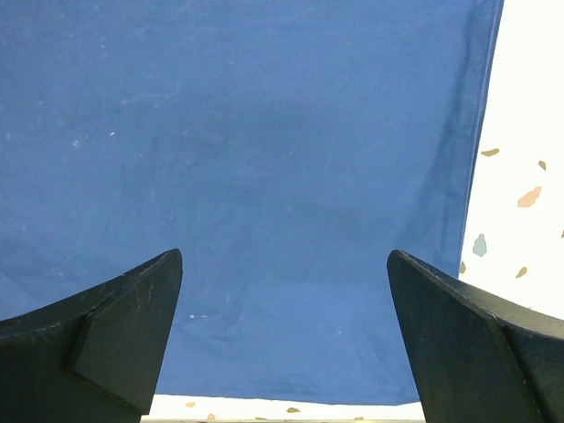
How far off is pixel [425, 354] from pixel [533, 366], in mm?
52
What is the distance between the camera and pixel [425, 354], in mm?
109
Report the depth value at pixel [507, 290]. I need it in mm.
308
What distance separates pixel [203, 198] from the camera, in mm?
269
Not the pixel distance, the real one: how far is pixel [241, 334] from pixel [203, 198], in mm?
125
